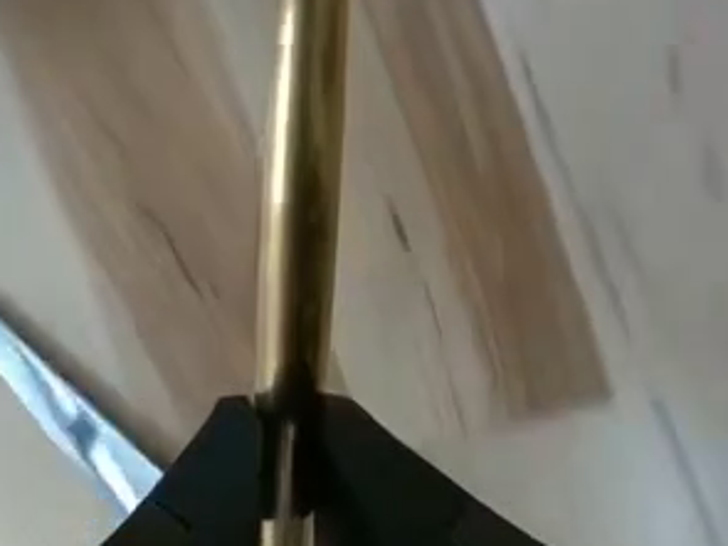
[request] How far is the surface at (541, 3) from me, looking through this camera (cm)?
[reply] Roughly 13.7 cm.
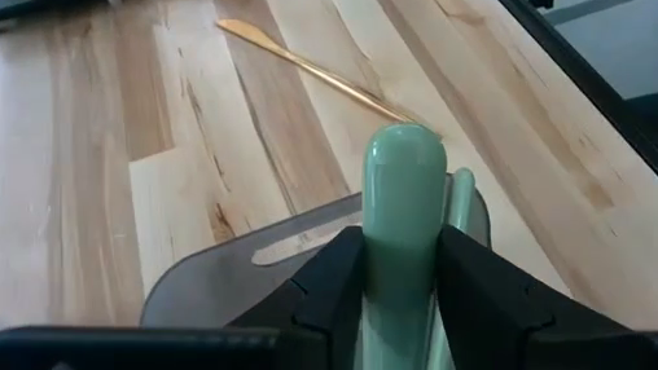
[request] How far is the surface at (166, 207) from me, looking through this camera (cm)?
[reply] Roughly 27.6 cm.
